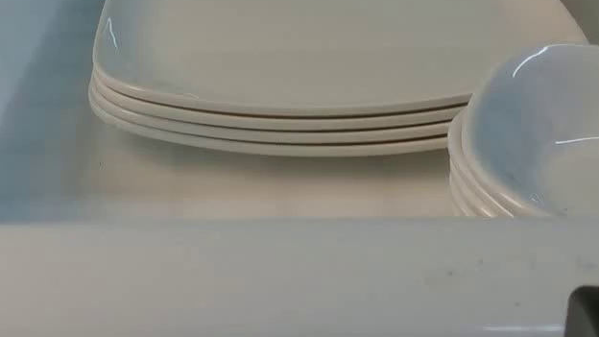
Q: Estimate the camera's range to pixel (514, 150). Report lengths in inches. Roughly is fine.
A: 12 in
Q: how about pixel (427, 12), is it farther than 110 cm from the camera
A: no
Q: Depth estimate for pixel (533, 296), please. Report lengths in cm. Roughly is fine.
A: 14 cm
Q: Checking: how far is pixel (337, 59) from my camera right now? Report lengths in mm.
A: 437 mm
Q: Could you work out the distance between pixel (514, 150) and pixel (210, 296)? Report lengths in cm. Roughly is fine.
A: 19 cm
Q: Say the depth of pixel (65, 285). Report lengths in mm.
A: 139 mm
